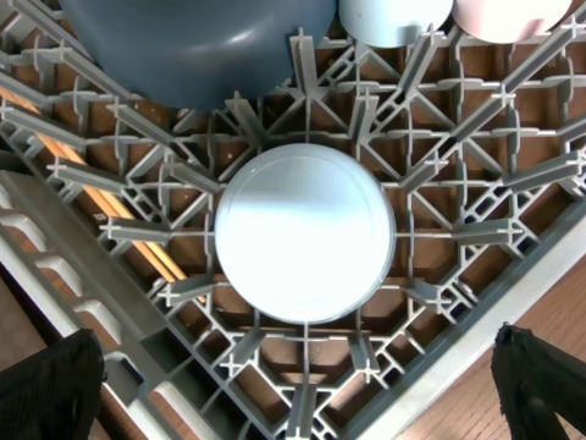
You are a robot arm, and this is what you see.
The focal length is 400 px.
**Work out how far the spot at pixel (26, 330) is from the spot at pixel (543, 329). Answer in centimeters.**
roughly 41.0 centimeters

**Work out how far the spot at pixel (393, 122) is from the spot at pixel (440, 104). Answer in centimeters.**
roughly 3.7 centimeters

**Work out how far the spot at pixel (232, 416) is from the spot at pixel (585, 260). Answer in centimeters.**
roughly 28.2 centimeters

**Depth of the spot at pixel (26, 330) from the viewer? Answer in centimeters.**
roughly 32.8 centimeters

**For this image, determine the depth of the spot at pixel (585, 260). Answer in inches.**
roughly 11.5 inches

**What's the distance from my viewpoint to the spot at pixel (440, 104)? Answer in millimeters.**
roughly 300 millimeters

